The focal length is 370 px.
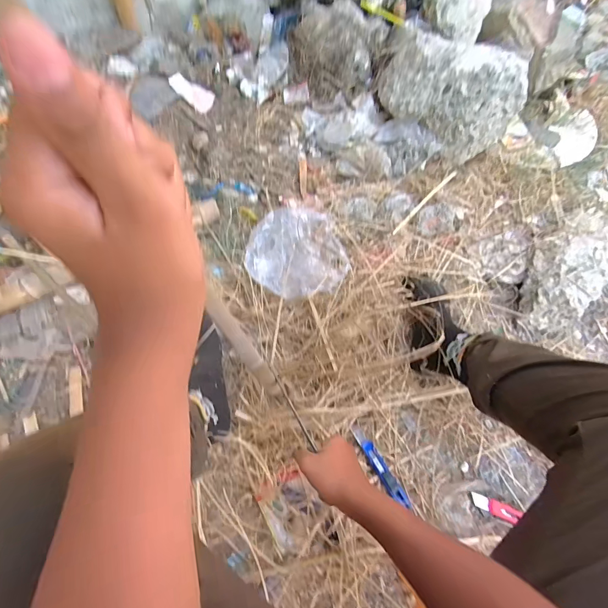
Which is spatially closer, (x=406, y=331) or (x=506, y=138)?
(x=406, y=331)

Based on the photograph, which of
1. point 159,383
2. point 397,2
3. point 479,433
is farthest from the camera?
point 397,2

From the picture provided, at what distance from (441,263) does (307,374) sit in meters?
0.411

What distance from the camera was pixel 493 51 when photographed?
2.810 feet

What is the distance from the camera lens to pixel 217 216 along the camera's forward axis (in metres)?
0.837

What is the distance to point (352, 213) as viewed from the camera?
34.24 inches

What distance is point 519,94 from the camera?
0.824 meters

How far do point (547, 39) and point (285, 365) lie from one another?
43.73 inches

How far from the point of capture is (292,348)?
741mm

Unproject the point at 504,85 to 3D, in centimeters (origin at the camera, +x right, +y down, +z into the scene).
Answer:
(45.0, -49.0, 82.1)

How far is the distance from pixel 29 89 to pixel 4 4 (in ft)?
0.070

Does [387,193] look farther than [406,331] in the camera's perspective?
Yes

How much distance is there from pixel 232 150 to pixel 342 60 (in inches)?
15.36

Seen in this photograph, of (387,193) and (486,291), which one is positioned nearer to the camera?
(486,291)

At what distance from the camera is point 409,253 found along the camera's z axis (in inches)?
33.64

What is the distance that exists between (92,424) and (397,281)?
2.277 ft

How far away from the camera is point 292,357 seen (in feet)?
2.407

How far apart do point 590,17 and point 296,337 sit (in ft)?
4.981

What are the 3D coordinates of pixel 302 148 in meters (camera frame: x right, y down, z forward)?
(-0.004, -0.415, 0.976)

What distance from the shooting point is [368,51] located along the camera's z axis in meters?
0.989

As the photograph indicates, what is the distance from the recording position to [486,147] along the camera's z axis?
0.962m

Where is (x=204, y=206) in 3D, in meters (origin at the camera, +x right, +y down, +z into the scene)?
(-0.223, -0.219, 0.820)

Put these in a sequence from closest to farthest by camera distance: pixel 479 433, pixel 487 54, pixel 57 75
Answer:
pixel 57 75 → pixel 479 433 → pixel 487 54
